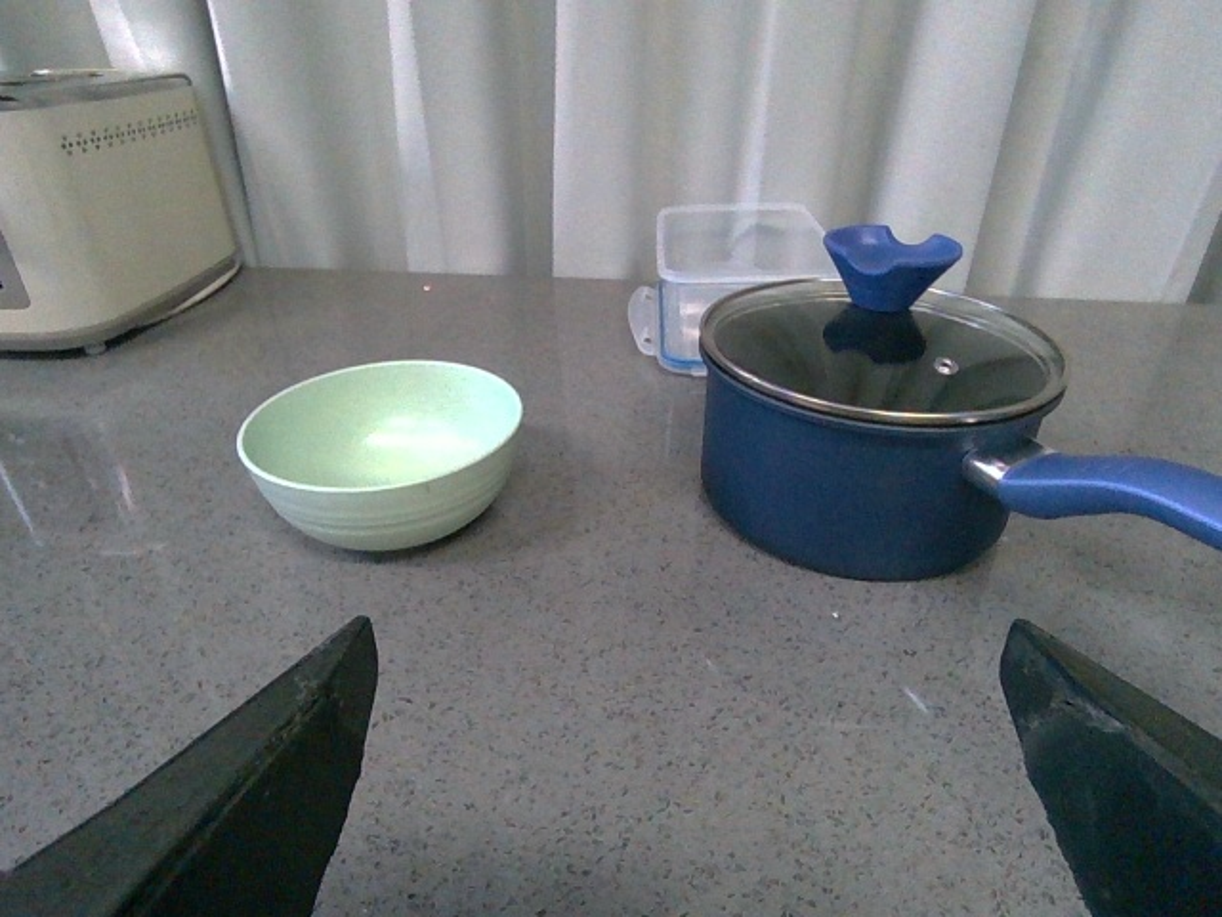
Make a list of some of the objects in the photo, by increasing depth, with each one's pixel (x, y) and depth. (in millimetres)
1. blue pot with lid: [873, 423]; 297 mm
2. light green bowl: [396, 455]; 421 mm
3. cream toaster: [115, 220]; 569 mm
4. clear plastic container: [707, 253]; 713 mm

